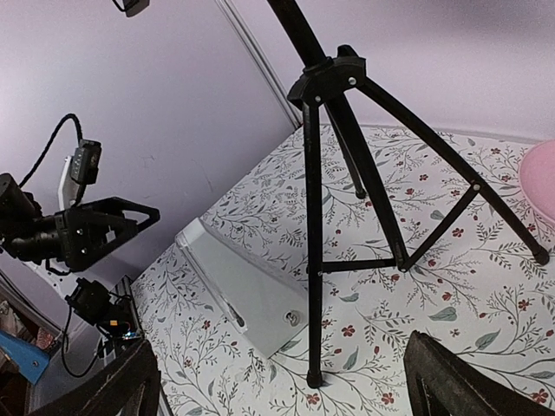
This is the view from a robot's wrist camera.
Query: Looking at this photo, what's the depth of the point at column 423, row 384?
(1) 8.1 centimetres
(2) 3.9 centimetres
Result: 1
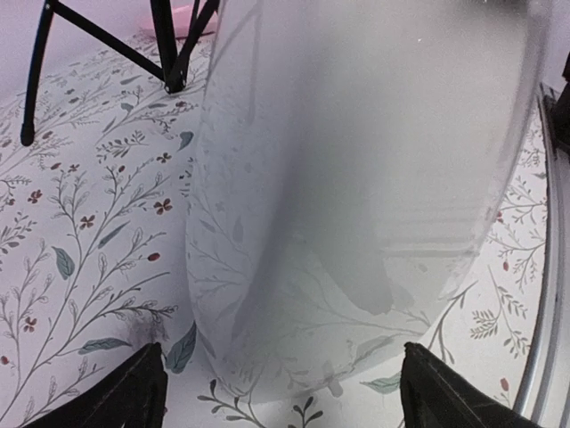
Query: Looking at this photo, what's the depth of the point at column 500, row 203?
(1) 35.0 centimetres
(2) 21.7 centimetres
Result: 2
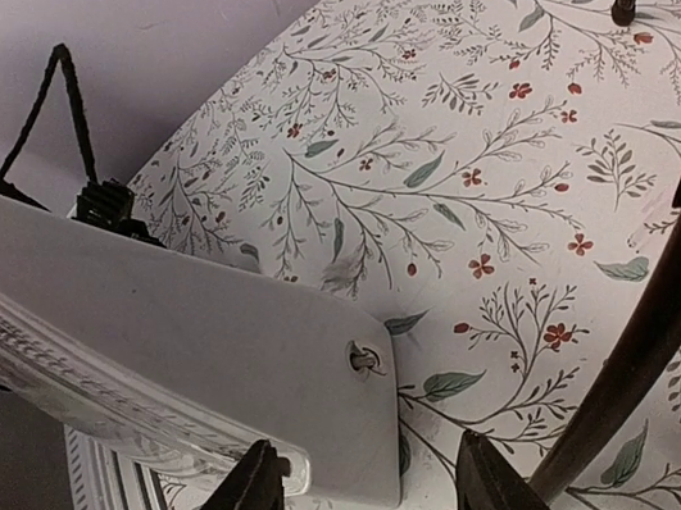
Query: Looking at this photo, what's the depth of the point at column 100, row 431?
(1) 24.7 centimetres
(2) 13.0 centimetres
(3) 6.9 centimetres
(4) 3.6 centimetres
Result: 2
